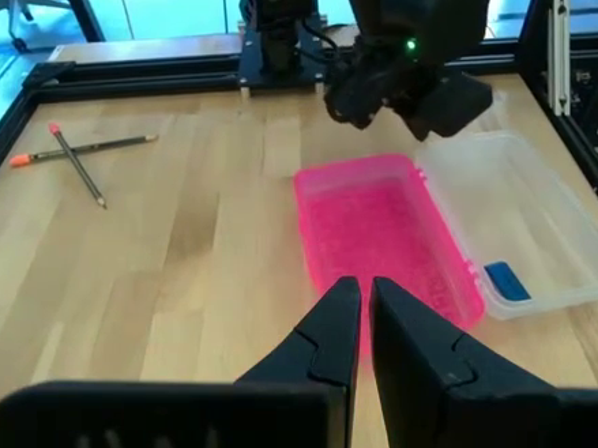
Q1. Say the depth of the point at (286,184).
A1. 51.5 cm

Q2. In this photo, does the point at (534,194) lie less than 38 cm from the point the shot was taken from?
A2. no

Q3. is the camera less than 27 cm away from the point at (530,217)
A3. no

